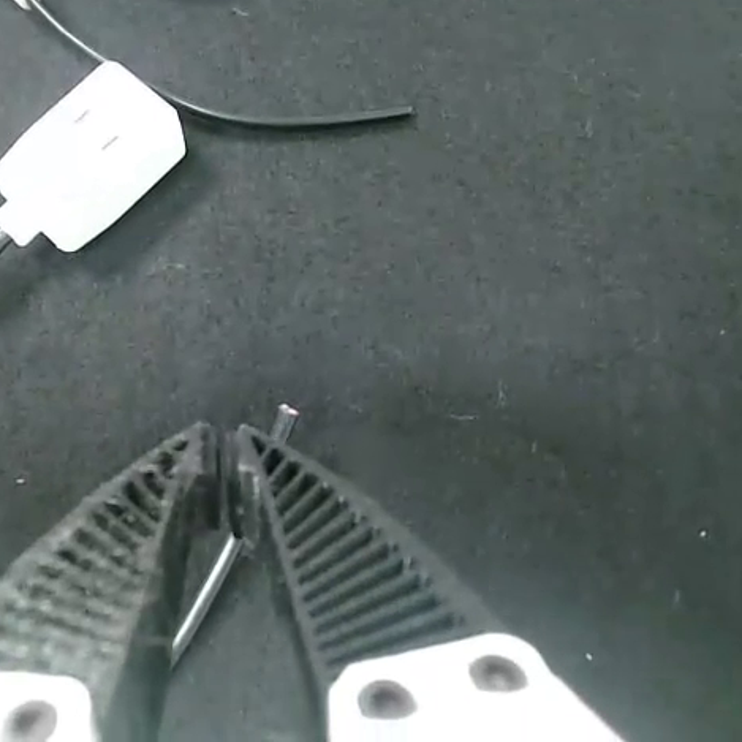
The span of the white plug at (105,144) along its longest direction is six centimetres.
